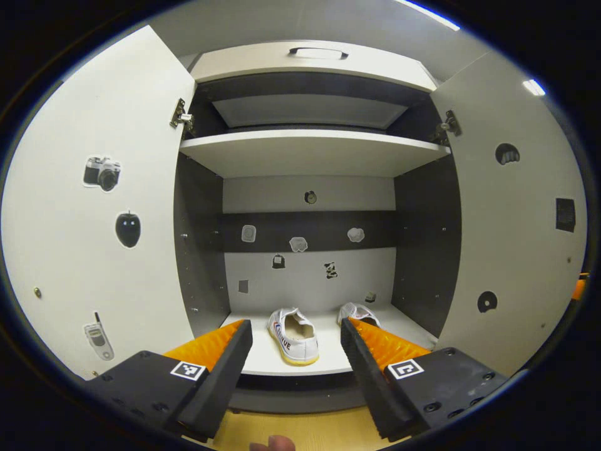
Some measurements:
Q1. In this picture, how far from the camera is the surface at (296, 333)?
A1. About 34.1 cm

Q2. which of the surface at (171, 123) and the surface at (213, 346) does the camera see from farther away
A2. The surface at (171, 123)

Q3. Does the gap between the lens and the surface at (138, 180) exceed 6.7 cm? (Y/N)
A3. Y

